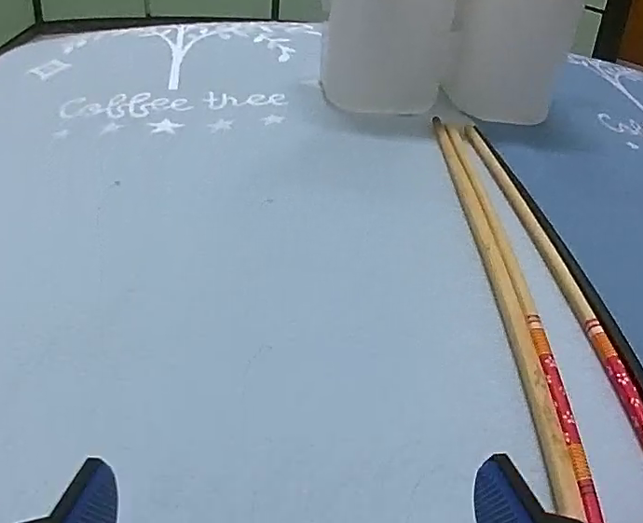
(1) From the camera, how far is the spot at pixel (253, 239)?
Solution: 0.224 metres
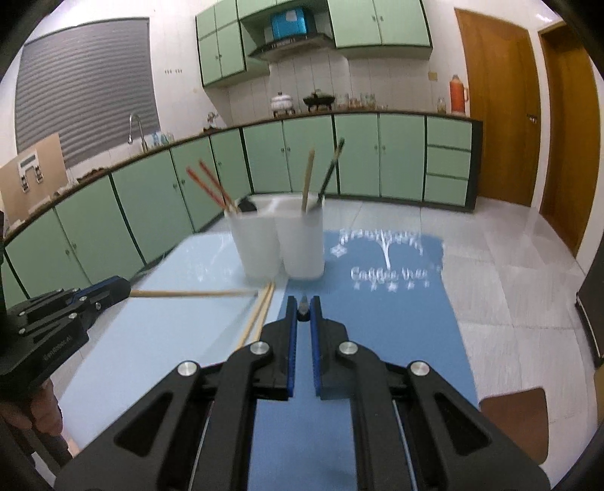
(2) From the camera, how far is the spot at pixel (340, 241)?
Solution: 0.466 metres
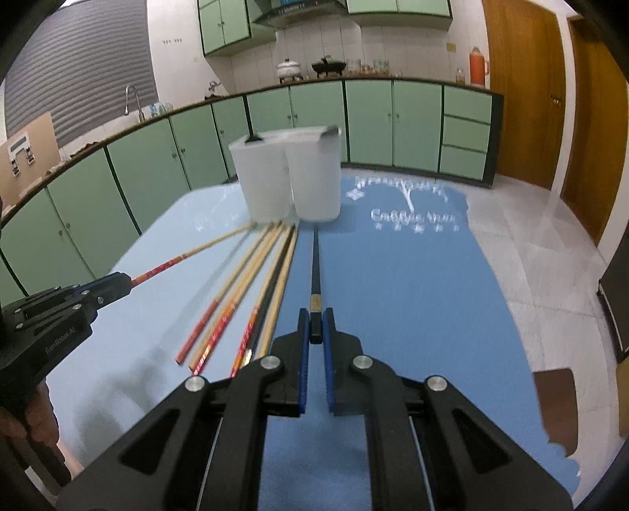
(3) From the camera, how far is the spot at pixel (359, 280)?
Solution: 0.249 metres
